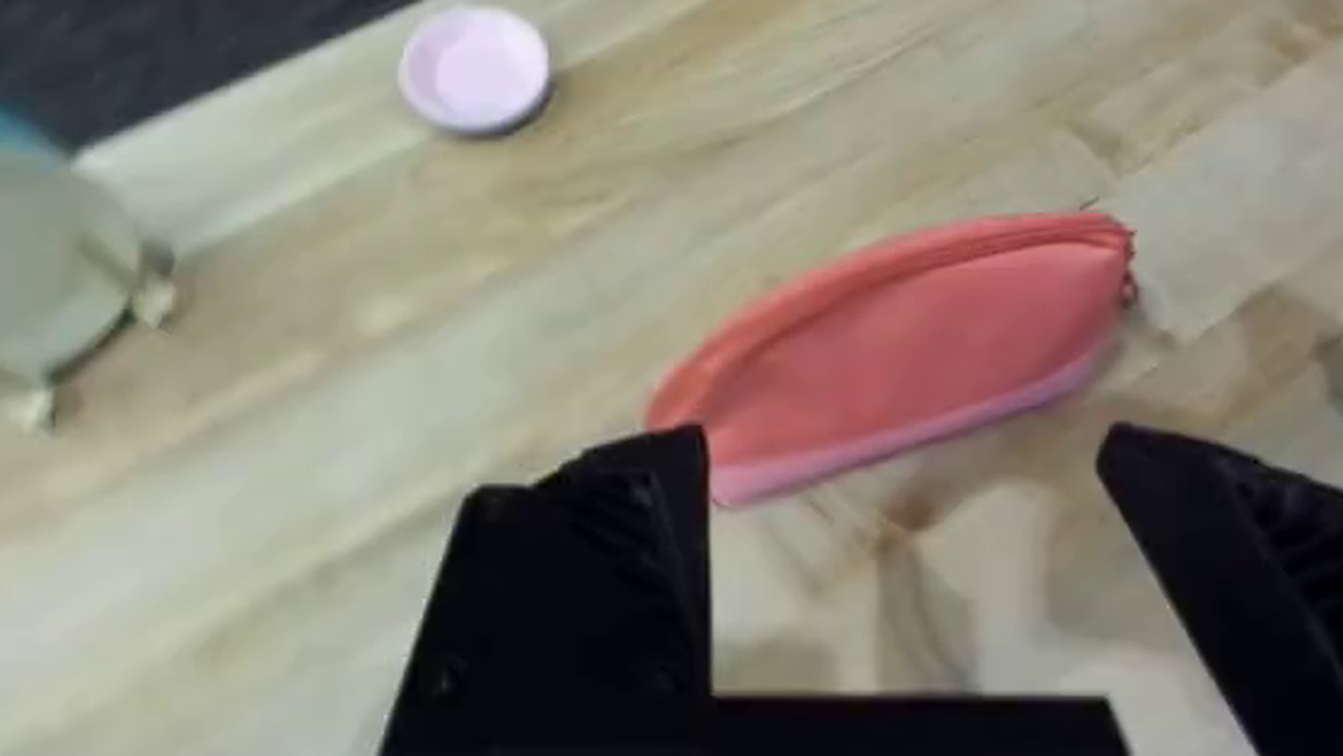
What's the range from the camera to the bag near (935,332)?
14.7 inches
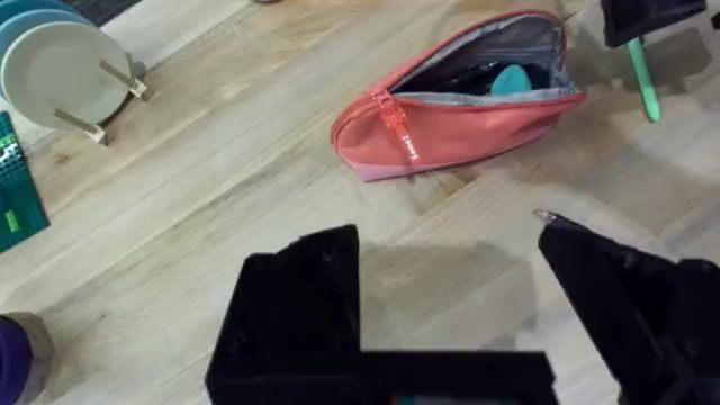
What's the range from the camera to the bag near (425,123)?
14.0 inches
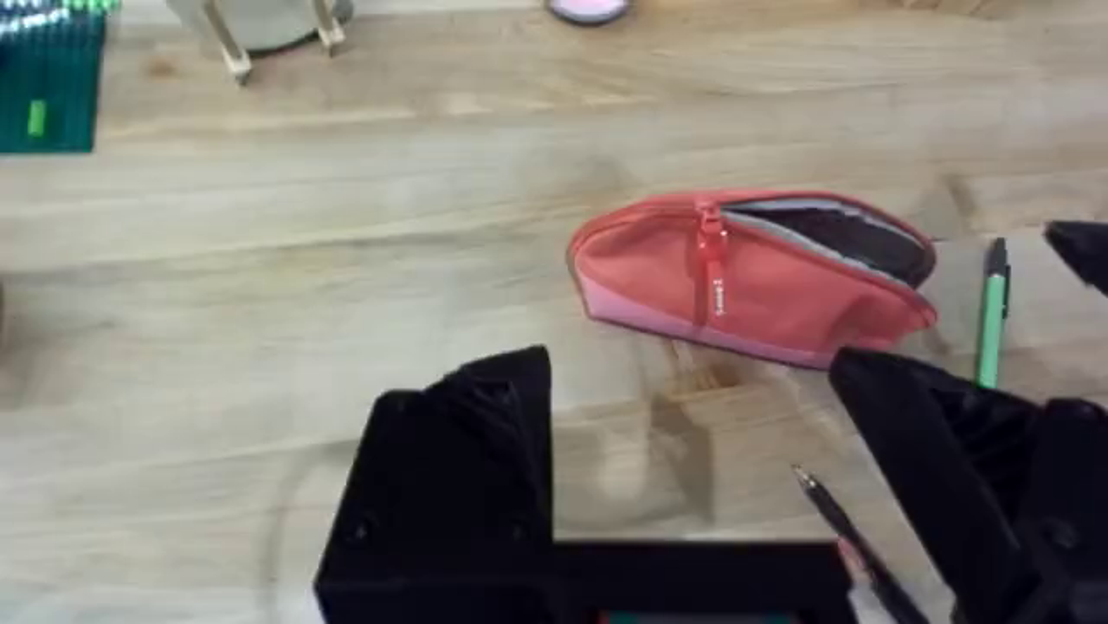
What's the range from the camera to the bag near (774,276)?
15.1 inches
